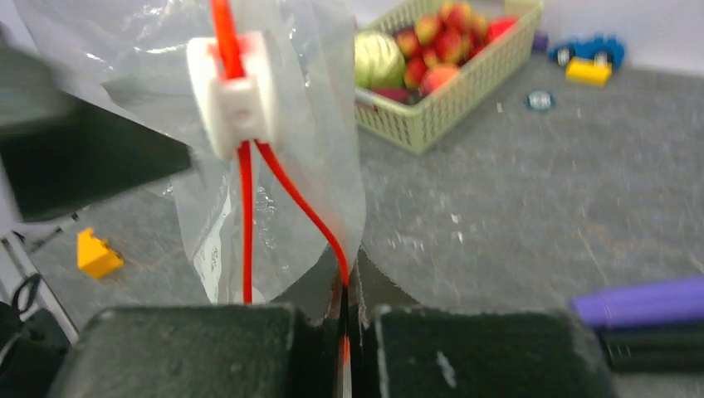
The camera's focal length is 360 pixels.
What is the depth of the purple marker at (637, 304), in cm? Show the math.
Actual size ≈ 3.0 cm
Edges: (636, 286), (640, 325)
Size in pixels = √((640 − 636)² + (325 − 286)²) = 39 px
Depth = focal length × actual size / size in pixels = 360 × 3.0 / 39 = 27.7 cm
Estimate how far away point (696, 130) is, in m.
0.408
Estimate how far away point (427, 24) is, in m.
0.485
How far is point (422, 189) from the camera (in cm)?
44.1
